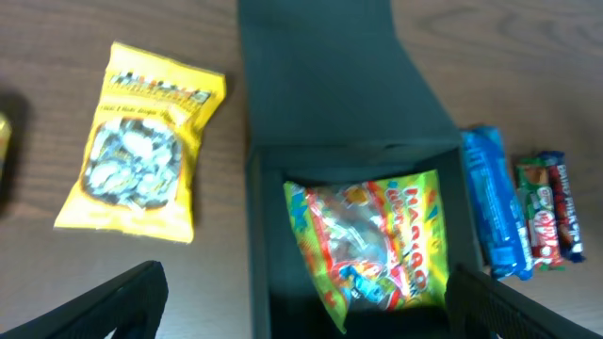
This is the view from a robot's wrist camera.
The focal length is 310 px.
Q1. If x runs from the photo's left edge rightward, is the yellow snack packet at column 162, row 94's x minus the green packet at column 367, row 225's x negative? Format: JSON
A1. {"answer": "yes"}

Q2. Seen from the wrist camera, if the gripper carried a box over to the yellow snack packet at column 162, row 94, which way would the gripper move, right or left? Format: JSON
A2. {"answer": "left"}

